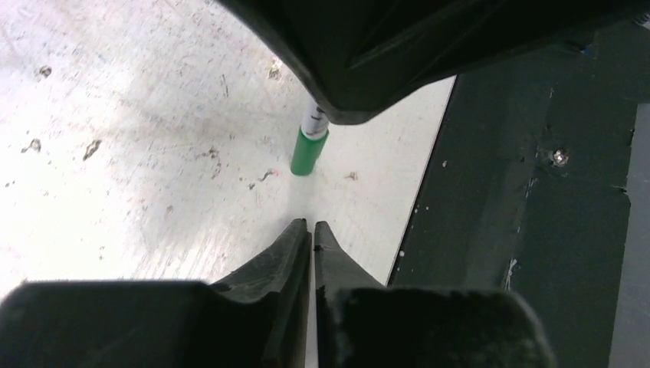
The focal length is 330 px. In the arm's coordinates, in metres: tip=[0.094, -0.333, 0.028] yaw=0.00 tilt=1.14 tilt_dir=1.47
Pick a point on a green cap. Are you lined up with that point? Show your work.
Green cap: pixel (307, 149)
Where the gripper would land if it went straight down: (306, 229)
Gap right in the picture ≈ -0.005 m
Gap up in the picture ≈ 0.029 m
Picture right, in the arm's axes = (cos(yaw), sin(yaw)) = (cos(0.00), sin(0.00)) = (1.000, 0.000)
Picture up, in the arm's axes = (-sin(yaw), cos(yaw)) = (0.000, 1.000)
Move = gap right × picture right + gap up × picture up = -0.005 × (1.000, 0.000) + 0.029 × (0.000, 1.000) = (-0.005, 0.029) m
Target = tip + move = (0.094, -0.333) + (-0.005, 0.029) = (0.089, -0.304) m
Length of the move = √((-0.005)² + 0.029²) = 0.029 m
Lined up (within 0.02 m)? 0.029 ≥ 0.02, so no
